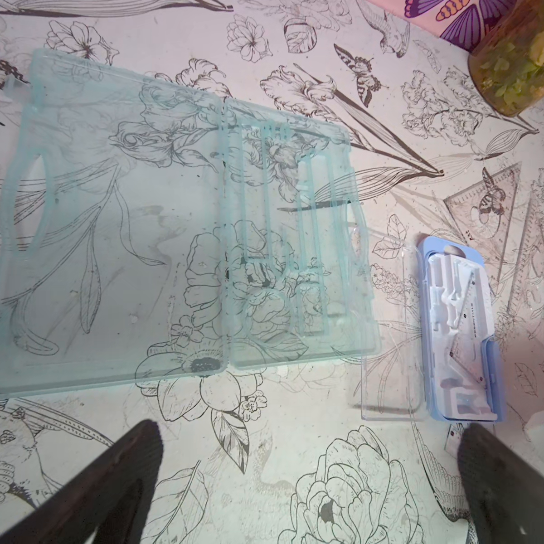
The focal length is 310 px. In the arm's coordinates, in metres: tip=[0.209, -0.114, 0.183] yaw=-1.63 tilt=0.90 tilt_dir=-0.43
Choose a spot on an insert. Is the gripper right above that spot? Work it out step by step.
Insert: pixel (468, 306)
Where the gripper would land: (221, 407)
Gap right in the picture ≈ 0.287 m
Gap up in the picture ≈ 0.100 m
Picture right, in the arm's axes = (cos(yaw), sin(yaw)) = (cos(-1.63), sin(-1.63)) = (-0.059, -0.998)
Picture up, in the arm's axes = (-sin(yaw), cos(yaw)) = (0.998, -0.059)
Move = gap right × picture right + gap up × picture up = 0.287 × (-0.059, -0.998) + 0.100 × (0.998, -0.059) = (0.083, -0.292) m
Target = tip + move = (0.209, -0.114) + (0.083, -0.292) = (0.292, -0.406) m
Length of the move = √(0.083² + (-0.292)²) = 0.304 m
Lined up (within 0.02 m)? 0.304 ≥ 0.02, so no
